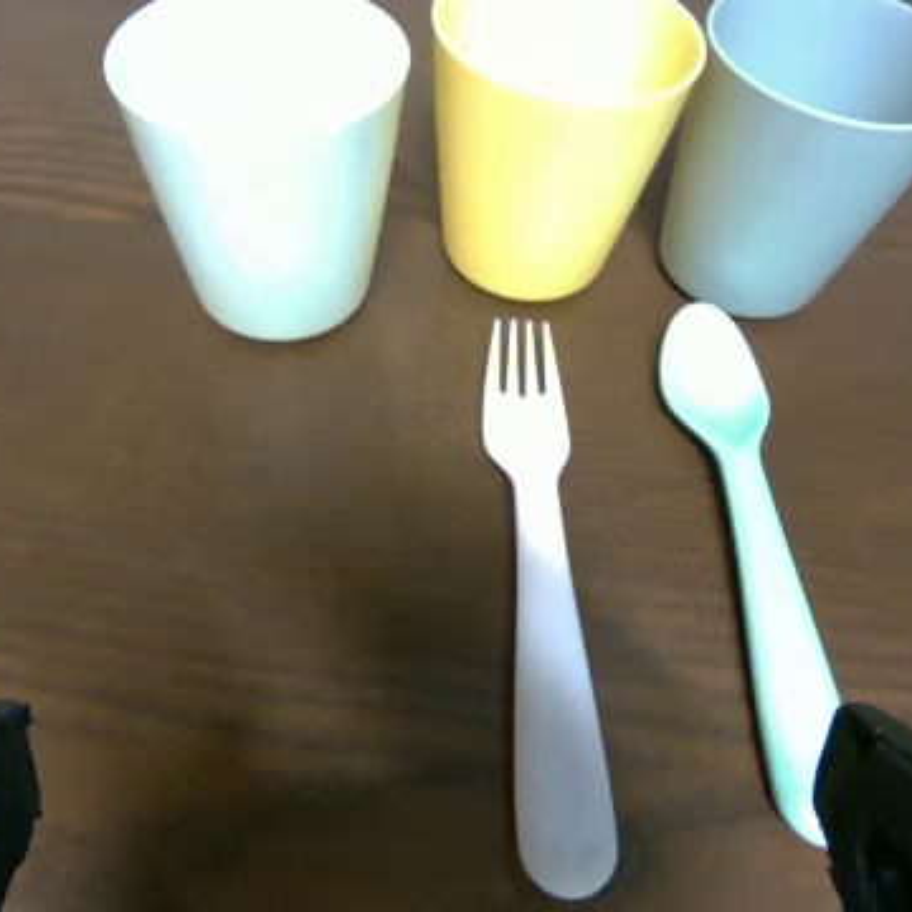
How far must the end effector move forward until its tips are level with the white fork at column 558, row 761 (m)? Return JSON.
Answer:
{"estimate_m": 0.071}
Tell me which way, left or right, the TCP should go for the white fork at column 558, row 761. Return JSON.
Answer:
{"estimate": "right"}
